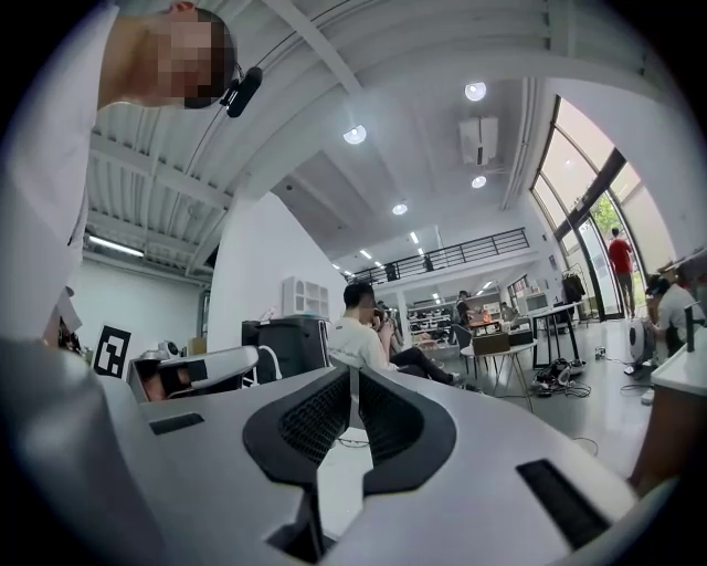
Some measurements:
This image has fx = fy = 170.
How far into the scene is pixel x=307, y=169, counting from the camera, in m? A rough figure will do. 4.36 metres
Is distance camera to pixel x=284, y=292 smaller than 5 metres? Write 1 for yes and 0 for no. 1
